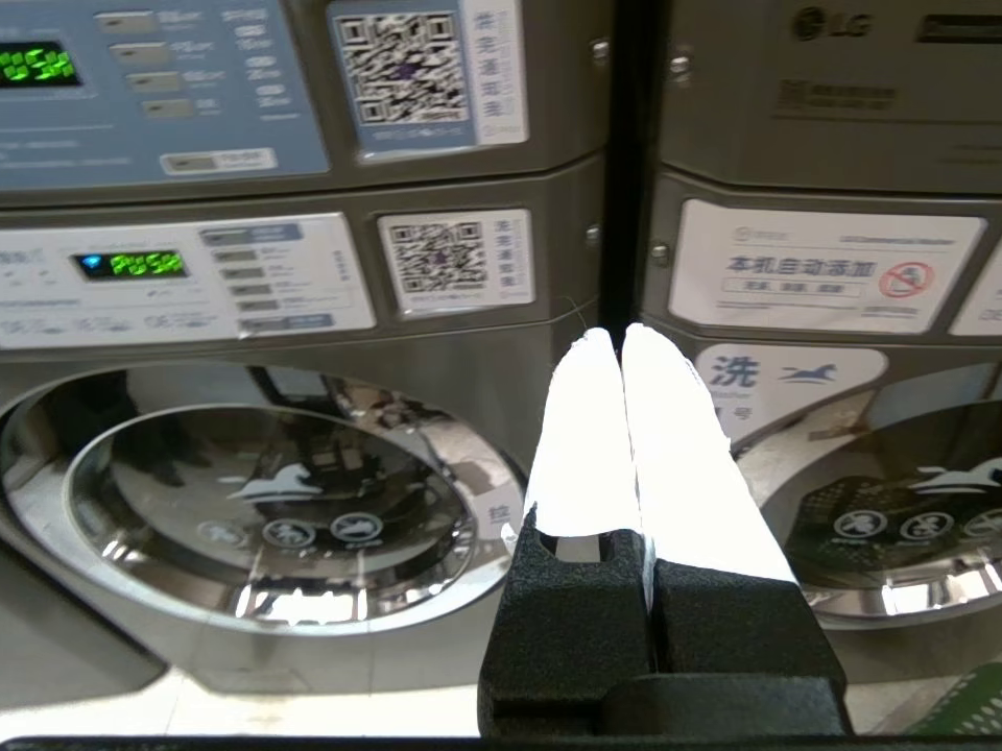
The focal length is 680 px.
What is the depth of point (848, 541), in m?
0.774
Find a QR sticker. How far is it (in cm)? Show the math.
Pixel: (460, 253)
Edges: (390, 265), (531, 257)
Size in pixels = √((531 - 390)² + (265 - 257)²) = 141 px
Actual size ≈ 9.9 cm
Depth = focal length × actual size / size in pixels = 680 × 9.9 / 141 = 47.7 cm
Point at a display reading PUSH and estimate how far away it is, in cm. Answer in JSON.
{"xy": [20, 64], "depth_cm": 34.9}
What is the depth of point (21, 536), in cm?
71.9
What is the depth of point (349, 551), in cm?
78.6
